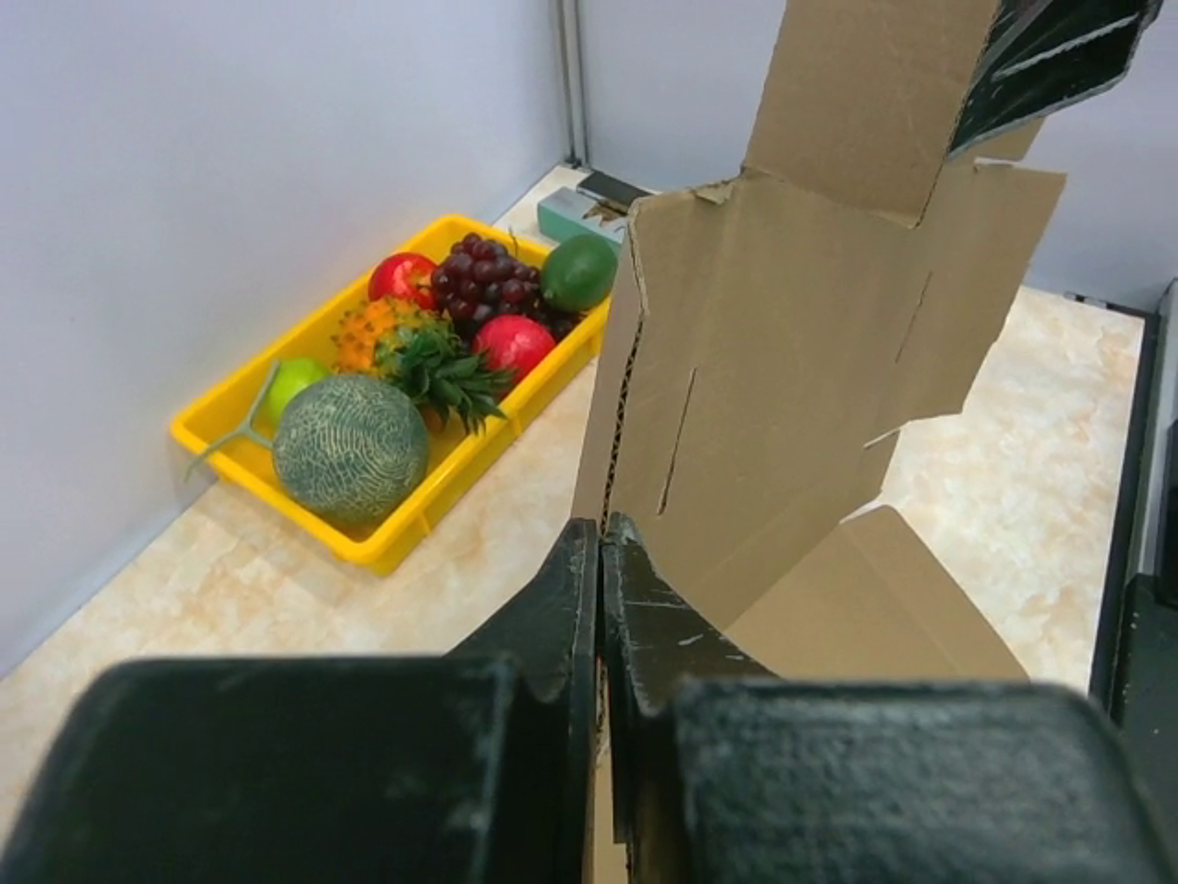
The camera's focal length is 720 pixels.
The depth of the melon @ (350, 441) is 52.8 cm.
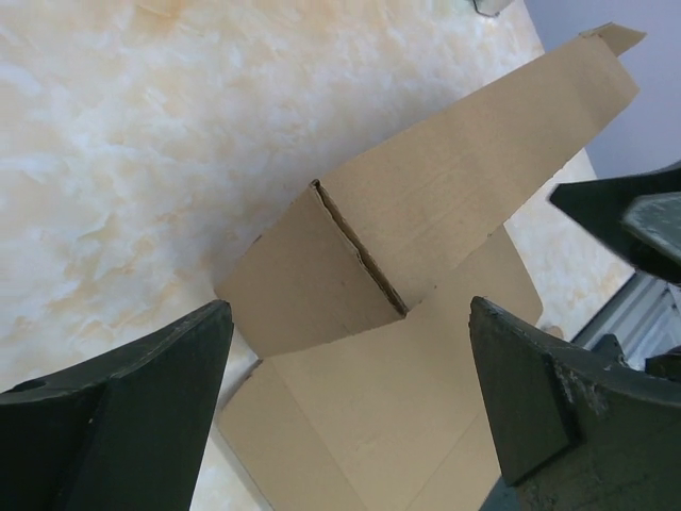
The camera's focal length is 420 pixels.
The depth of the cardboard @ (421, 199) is 16.9 cm.
